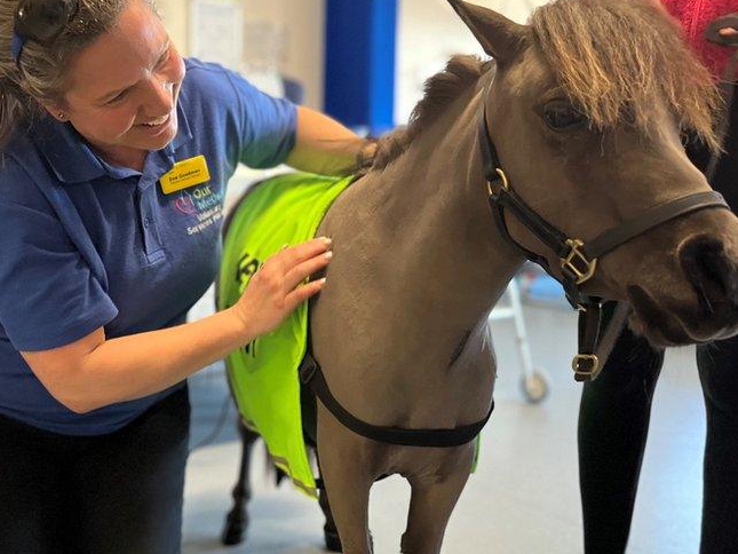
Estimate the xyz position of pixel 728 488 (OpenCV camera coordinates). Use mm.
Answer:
(480, 283, 1053)

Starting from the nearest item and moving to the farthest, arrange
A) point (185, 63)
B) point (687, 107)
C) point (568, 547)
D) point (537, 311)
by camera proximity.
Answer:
1. point (687, 107)
2. point (185, 63)
3. point (568, 547)
4. point (537, 311)

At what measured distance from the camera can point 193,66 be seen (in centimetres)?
124

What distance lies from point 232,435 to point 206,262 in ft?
4.21

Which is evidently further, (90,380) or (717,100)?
(90,380)

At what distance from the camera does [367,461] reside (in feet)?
3.25

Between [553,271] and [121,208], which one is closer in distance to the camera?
[553,271]

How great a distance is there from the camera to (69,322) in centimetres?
94

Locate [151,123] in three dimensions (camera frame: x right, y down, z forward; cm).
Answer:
(-27, -19, 95)

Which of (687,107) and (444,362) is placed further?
(444,362)

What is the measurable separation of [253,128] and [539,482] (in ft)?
4.24

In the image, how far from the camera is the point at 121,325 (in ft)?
3.56

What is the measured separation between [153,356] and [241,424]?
798 millimetres

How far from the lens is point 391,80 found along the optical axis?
4425 mm

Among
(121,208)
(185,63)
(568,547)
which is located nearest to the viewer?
(121,208)

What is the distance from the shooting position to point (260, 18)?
14.3ft

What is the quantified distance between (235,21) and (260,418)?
135 inches

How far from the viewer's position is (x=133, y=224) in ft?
3.45

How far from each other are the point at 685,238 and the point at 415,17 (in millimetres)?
4081

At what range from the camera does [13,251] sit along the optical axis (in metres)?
0.93

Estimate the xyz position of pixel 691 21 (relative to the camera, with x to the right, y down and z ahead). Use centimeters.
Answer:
(39, -31, 97)

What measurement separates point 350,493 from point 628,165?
0.55 meters

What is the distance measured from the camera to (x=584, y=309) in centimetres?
82
